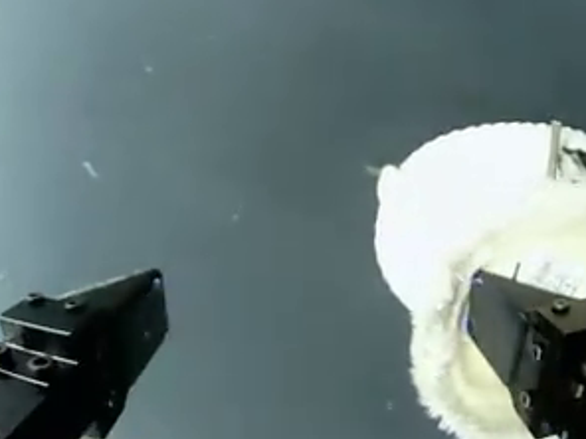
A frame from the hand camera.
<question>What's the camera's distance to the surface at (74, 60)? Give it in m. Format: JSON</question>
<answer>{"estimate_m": 0.251}</answer>
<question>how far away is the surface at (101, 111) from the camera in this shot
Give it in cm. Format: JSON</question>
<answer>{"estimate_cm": 24.4}</answer>
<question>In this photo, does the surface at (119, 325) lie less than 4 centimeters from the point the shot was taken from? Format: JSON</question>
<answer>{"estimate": false}</answer>
